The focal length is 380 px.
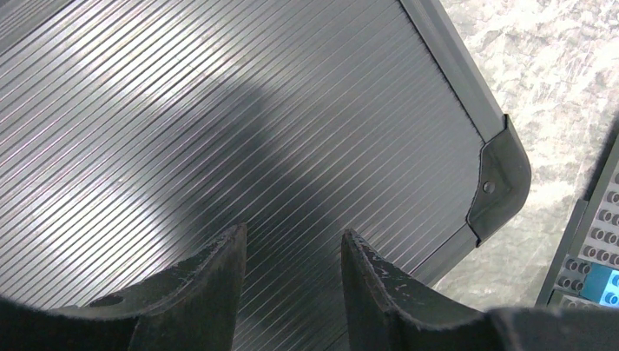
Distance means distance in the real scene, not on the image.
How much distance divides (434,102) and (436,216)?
0.051 metres

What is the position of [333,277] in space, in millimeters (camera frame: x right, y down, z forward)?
(11, 45, 164)

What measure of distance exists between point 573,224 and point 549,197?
3.4 cm

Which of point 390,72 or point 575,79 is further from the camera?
point 575,79

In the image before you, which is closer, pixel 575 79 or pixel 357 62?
pixel 357 62

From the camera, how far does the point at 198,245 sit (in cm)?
14.7

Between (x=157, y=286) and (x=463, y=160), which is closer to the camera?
(x=157, y=286)

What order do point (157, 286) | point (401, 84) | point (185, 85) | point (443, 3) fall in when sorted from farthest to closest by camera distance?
1. point (443, 3)
2. point (401, 84)
3. point (185, 85)
4. point (157, 286)

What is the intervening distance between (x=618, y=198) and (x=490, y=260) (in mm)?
113

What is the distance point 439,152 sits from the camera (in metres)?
0.166

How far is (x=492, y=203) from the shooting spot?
0.175 meters

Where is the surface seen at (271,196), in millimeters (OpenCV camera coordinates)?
(-15, 9, 151)

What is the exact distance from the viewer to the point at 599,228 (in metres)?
0.303

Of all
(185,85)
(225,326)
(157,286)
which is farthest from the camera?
(185,85)

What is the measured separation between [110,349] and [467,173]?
15.8 cm

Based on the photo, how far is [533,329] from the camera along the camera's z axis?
3.2cm

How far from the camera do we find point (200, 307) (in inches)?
3.46

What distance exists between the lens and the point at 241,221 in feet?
0.491

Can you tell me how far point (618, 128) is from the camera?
0.320m

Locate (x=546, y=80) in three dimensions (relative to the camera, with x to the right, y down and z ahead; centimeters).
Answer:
(18.5, -7.4, 29.3)

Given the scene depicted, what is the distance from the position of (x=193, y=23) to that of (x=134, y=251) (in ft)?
0.285

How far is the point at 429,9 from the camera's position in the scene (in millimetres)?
154
